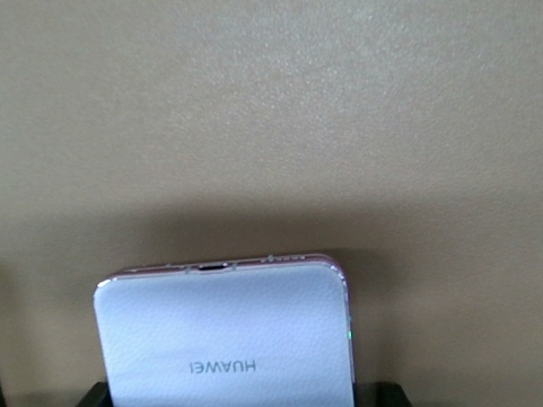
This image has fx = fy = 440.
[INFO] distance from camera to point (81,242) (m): 0.139
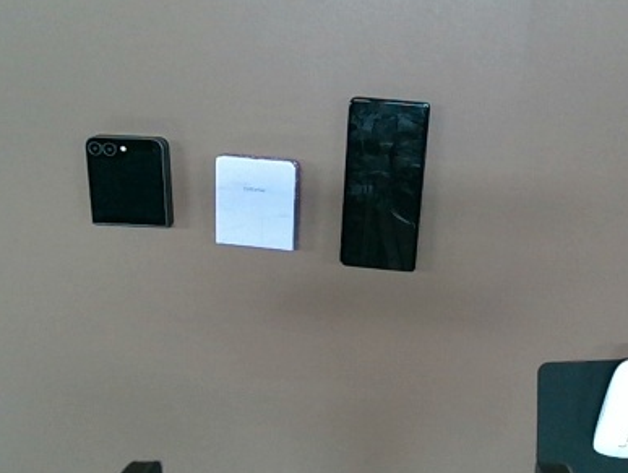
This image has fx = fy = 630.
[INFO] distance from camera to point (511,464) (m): 0.646
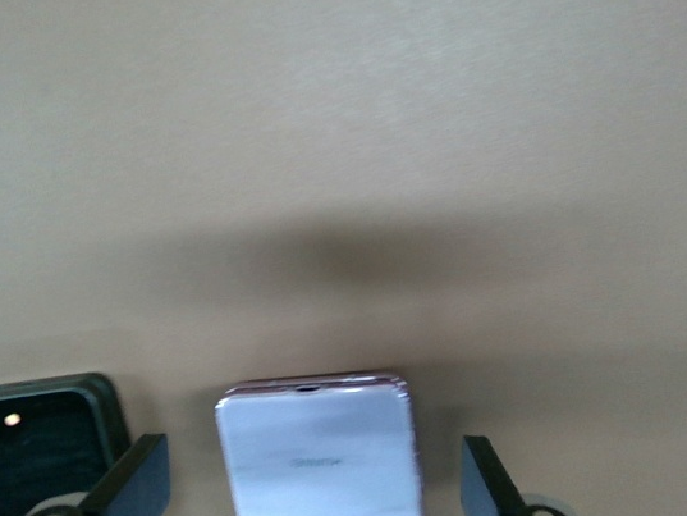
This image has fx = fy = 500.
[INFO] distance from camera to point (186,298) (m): 0.197
